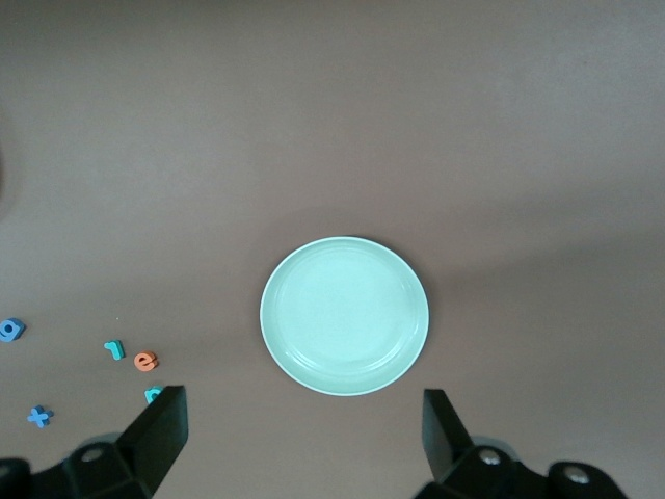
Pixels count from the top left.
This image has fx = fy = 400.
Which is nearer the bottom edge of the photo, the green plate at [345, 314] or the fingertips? the fingertips
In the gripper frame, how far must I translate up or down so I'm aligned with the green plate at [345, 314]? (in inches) down 2.2 in
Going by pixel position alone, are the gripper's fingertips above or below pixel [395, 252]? below
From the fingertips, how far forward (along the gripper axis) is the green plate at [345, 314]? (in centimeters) 32.4 cm
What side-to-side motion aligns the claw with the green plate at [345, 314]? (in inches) right 1.0 in
